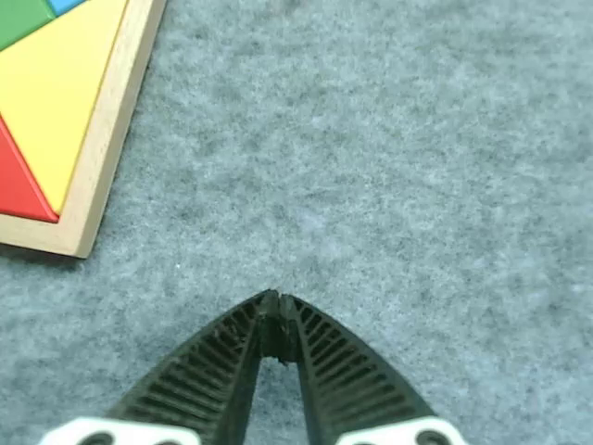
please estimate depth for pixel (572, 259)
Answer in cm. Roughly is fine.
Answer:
14 cm
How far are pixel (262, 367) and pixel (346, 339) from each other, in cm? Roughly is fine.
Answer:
4 cm
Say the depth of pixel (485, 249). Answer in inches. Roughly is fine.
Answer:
6 in
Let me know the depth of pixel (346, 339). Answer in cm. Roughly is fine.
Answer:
10 cm
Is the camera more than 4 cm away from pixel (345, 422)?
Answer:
yes
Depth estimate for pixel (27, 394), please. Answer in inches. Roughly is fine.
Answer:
5 in
